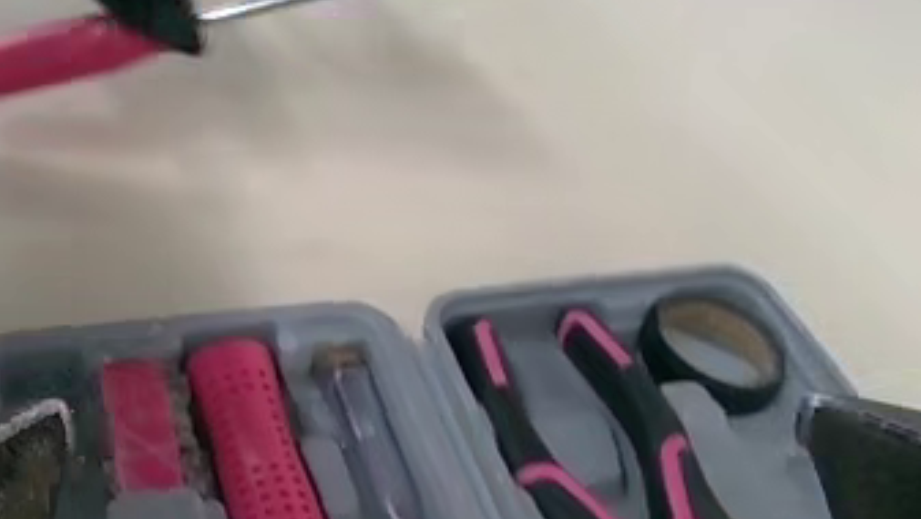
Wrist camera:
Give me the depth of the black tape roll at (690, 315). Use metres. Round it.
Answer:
0.31 m
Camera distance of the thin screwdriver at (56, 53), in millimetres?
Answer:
356 mm
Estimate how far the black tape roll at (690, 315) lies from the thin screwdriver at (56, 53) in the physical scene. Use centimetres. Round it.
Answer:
22 cm
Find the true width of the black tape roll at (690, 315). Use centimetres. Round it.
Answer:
4 cm
